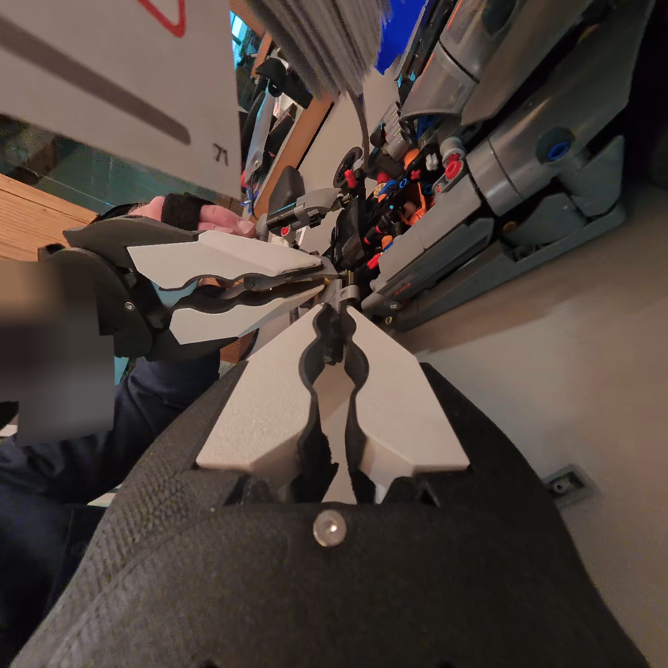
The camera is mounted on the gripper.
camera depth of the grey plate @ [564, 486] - 8.8 centimetres
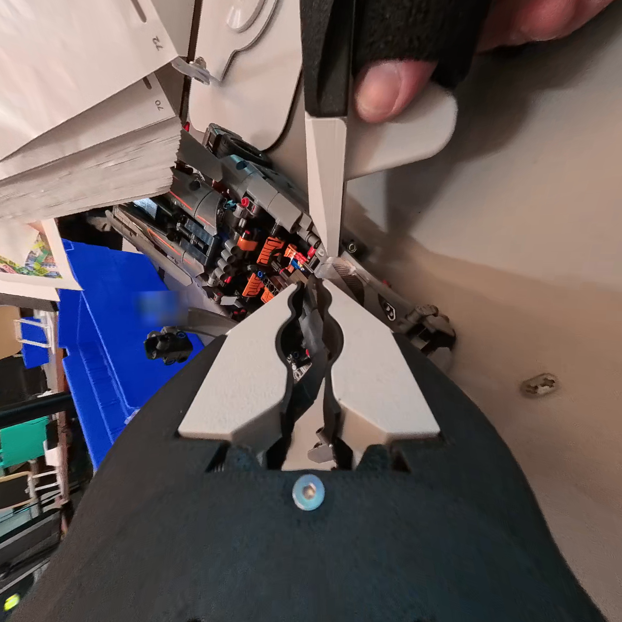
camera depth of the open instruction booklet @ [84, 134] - 12.7 centimetres
